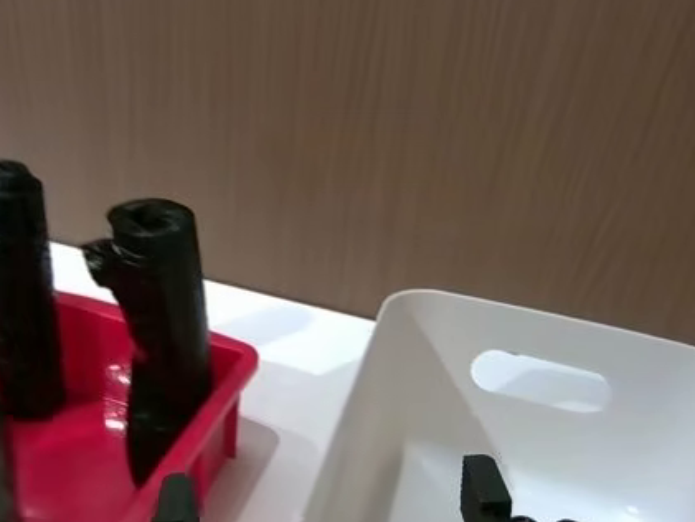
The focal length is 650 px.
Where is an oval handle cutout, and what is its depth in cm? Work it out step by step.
Position in the image: (540, 380)
Endpoints: (471, 365), (612, 399)
Size in the image = sqrt((612 - 471)^2 + (399 - 365)^2) = 145 px
True size ≈ 8.0 cm
Depth = focal length * true size / size in the image = 650 * 8.0 / 145 = 35.9 cm
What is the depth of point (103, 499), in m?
0.36
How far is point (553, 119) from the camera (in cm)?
45.4
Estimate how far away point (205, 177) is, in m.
0.56
